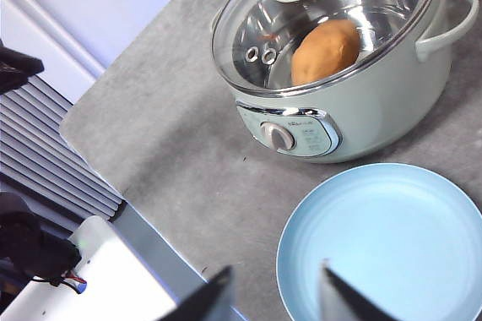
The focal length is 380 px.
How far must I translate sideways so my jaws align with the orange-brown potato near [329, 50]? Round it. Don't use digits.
right by six centimetres
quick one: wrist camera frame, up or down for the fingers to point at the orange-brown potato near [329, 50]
up
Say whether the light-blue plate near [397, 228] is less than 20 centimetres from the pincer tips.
no
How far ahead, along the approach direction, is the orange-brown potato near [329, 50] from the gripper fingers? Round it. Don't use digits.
thirty-one centimetres
